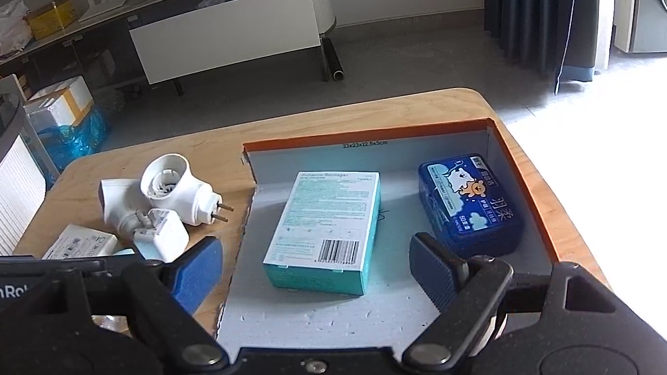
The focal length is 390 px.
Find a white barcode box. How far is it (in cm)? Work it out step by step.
Location: (323, 240)
Edges: (278, 225), (374, 234)
Span in the image = √((374 − 278)² + (234 − 225)²) = 96 px
Actual span ≈ 6.8 cm
Distance from the camera = focal length × actual span / span in the image = 390 × 6.8 / 96 = 27.6 cm
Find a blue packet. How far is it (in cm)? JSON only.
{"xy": [471, 214], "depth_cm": 24.7}
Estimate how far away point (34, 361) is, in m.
0.045
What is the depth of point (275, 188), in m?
0.356
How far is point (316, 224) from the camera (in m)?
0.270
